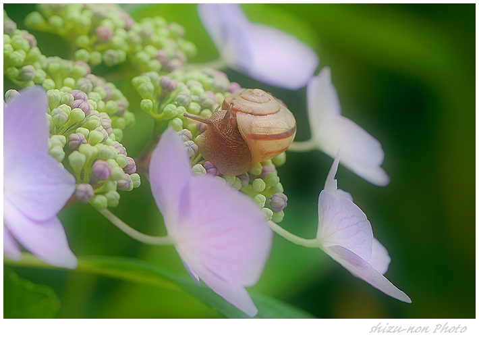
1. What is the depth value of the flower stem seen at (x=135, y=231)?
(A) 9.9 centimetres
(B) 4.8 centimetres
A
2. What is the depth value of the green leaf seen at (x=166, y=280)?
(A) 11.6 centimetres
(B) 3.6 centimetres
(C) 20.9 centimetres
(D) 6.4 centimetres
A
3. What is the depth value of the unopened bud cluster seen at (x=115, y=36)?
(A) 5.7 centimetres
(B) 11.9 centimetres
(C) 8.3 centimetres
B
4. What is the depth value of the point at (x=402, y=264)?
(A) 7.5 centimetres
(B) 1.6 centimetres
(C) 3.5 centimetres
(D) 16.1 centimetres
D
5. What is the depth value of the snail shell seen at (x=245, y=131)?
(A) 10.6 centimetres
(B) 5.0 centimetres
A
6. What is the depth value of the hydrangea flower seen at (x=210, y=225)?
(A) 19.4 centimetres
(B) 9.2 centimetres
B
